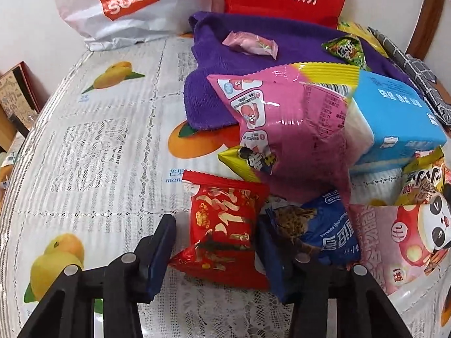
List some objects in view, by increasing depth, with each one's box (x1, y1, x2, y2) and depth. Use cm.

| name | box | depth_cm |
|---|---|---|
| pink snack bag | [208, 65, 350, 204] | 9.7 |
| blue cookie packet | [266, 190, 360, 266] | 10.5 |
| yellow snack packet | [217, 146, 261, 182] | 13.3 |
| pink candy wrapper | [222, 32, 278, 60] | 21.8 |
| green snack packet | [322, 34, 371, 71] | 22.6 |
| purple towel | [184, 12, 413, 130] | 27.7 |

